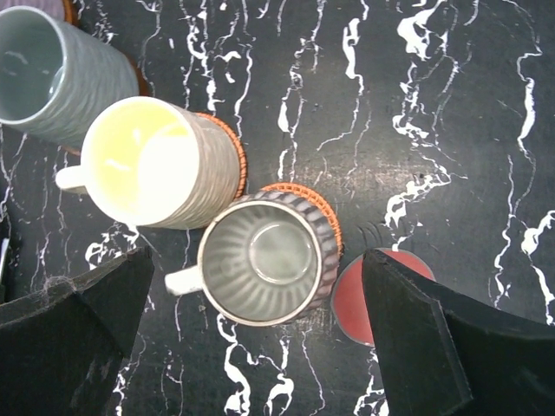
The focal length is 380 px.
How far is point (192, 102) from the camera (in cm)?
35.3
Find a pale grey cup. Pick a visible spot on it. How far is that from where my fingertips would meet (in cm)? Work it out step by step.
Where the fingertips would meet: pixel (254, 256), depth ≈ 14.9 cm
Pale grey cup: pixel (47, 74), depth ≈ 31.7 cm
Ahead = object depth - fingertip depth = 31.7 - 14.9 = 16.8 cm
Right of the fingertips ≈ -18.5 cm
Down from the fingertips ≈ -13.5 cm
Distance = √(ahead² + right² + down²) = √(16.8² + (-18.5)² + (-13.5)²) = 28.4 cm
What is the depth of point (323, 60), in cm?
33.0
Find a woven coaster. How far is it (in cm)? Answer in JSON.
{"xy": [241, 155], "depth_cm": 33.7}
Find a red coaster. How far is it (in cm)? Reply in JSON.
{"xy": [348, 296], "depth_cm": 32.3}
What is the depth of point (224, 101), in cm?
34.7
